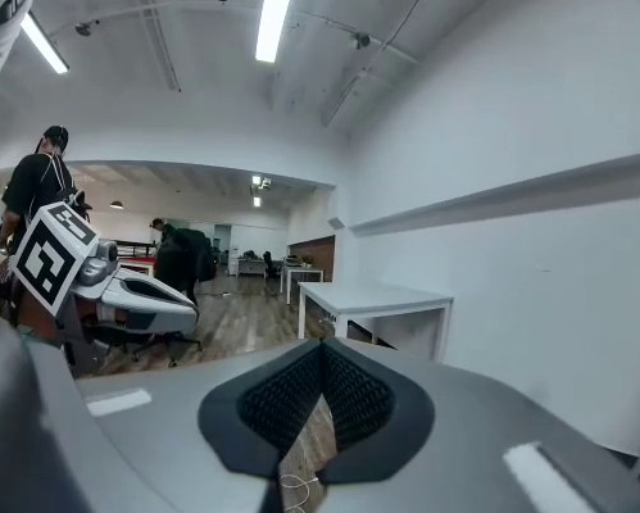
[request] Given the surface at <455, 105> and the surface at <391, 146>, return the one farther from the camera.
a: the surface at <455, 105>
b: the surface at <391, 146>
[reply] b
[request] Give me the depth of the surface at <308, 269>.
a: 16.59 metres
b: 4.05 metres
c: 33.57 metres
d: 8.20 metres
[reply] b
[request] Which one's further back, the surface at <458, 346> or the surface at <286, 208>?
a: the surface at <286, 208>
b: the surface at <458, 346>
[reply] a
